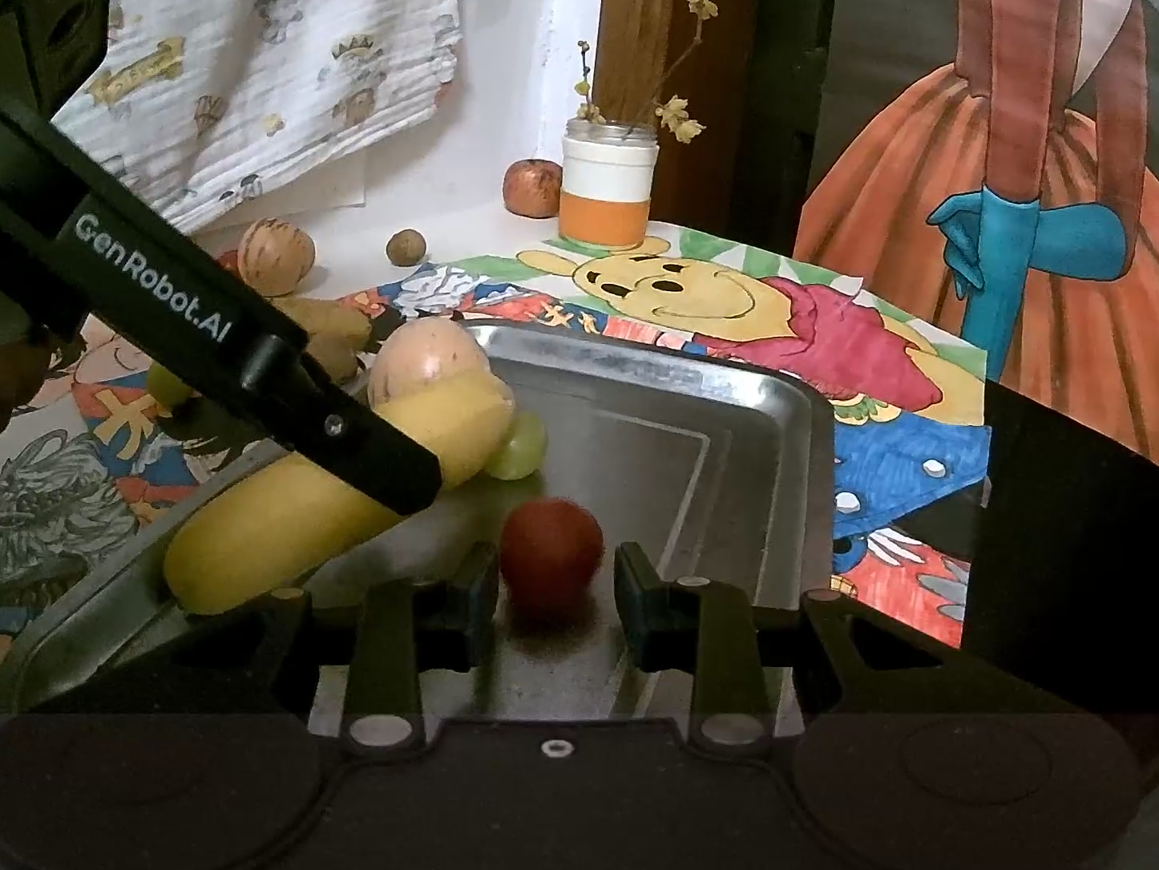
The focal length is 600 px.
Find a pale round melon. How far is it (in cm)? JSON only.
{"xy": [431, 358], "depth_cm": 22.5}
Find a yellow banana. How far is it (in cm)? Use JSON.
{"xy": [294, 511], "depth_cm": 15.0}
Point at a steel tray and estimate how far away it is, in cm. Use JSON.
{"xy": [782, 413], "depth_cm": 26.5}
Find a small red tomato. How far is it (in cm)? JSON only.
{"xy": [551, 554], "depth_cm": 14.6}
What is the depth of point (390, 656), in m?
0.071
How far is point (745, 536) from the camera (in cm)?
20.1
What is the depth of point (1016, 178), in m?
0.485
